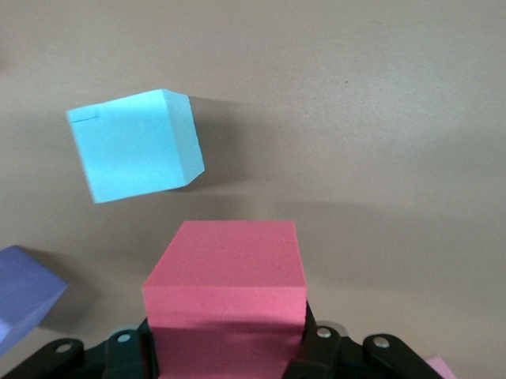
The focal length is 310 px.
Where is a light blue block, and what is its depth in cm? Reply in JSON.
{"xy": [135, 144], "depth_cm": 18.6}
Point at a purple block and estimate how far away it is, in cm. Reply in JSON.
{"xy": [24, 304], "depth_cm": 23.3}
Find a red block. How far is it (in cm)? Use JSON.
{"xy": [225, 276], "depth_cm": 11.7}
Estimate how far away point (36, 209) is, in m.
0.26
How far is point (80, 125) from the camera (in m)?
0.19
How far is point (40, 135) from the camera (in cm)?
24.8
